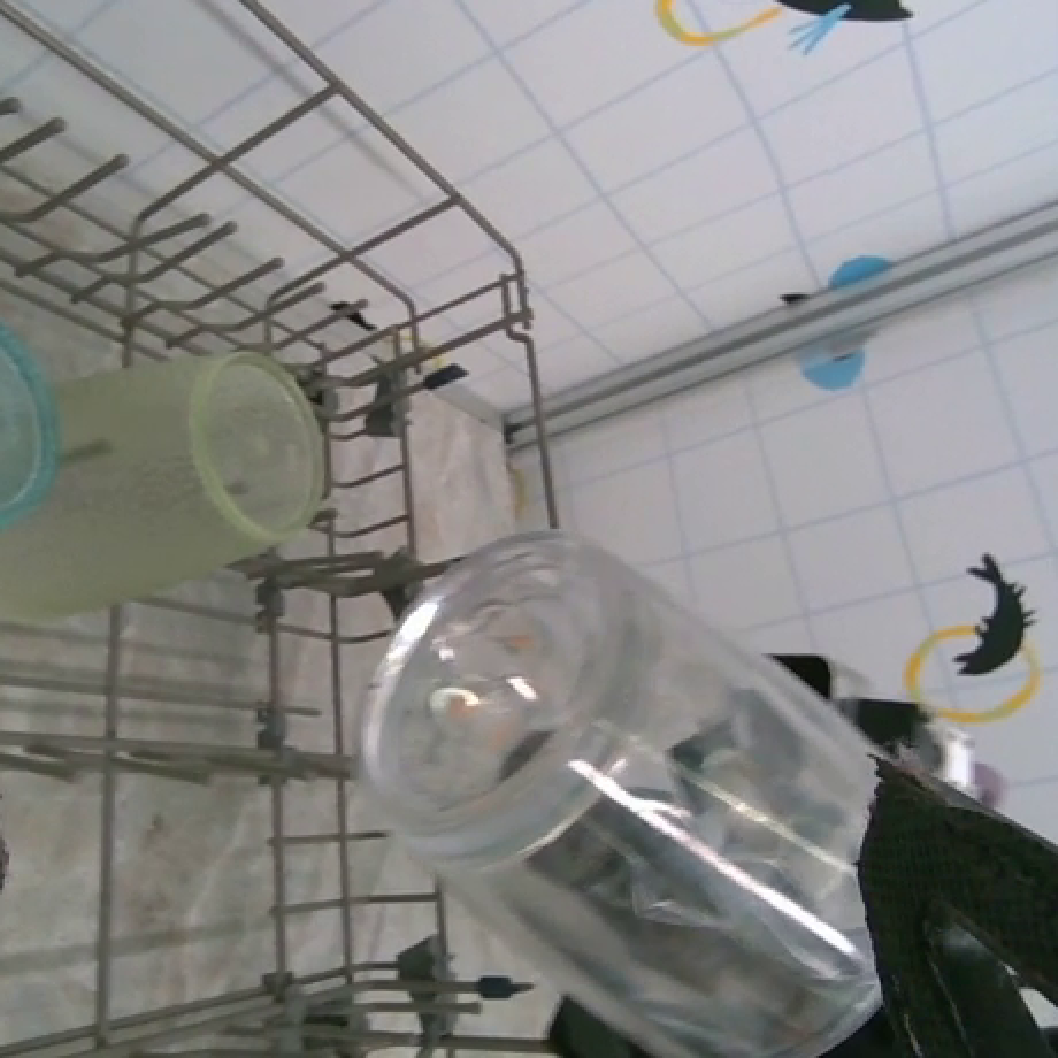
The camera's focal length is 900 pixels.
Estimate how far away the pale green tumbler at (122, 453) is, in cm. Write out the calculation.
Real span: about 6.9 cm
Edges: (102, 372), (157, 591)
Span in pixels = sqrt((157 - 102)^2 + (591 - 372)^2) = 226 px
Depth = focal length * real span / span in pixels = 900 * 6.9 / 226 = 27.5 cm
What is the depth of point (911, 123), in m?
0.54
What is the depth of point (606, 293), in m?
0.68
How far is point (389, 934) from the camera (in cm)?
49.0
